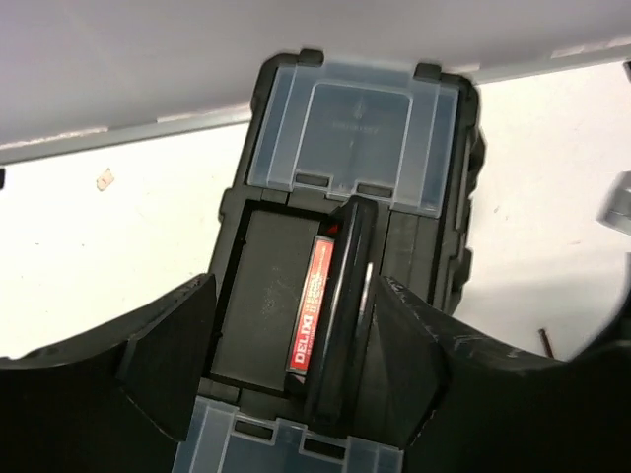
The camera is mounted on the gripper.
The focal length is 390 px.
The point at x=592, y=99 sits 49.2 centimetres from the camera.
Comparing the point at x=284, y=221 with the point at x=156, y=392, the nearer to the camera is the point at x=156, y=392.
By my estimate, the point at x=362, y=209 is 22.6 centimetres from the camera.
For the point at x=188, y=101 versus the point at x=452, y=118, the deeper object is the point at x=188, y=101.
The estimated depth of the point at x=341, y=420 from the camera is 23.6 centimetres.
In the real scene, the point at x=188, y=101 and the point at x=362, y=209 are separated by 41.7 centimetres, point to point.
